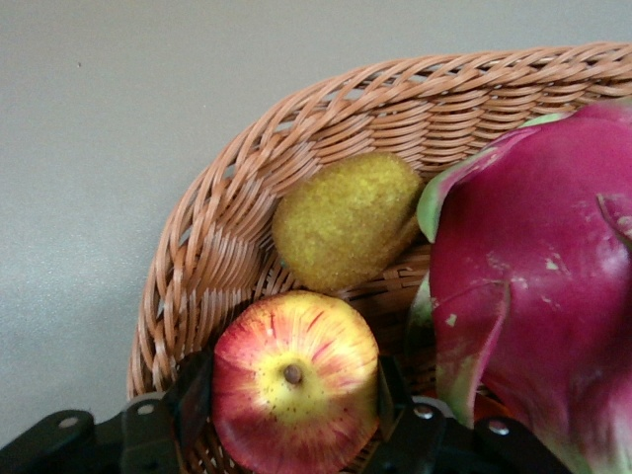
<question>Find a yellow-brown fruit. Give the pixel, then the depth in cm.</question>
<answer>(341, 218), 14.5 cm</answer>
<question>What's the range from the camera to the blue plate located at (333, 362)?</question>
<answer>No blue plate in this image</answer>
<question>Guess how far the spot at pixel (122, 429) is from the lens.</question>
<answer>10.3 cm</answer>
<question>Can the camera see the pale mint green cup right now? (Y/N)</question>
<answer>N</answer>
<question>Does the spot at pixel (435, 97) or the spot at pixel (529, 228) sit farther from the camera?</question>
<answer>The spot at pixel (435, 97)</answer>
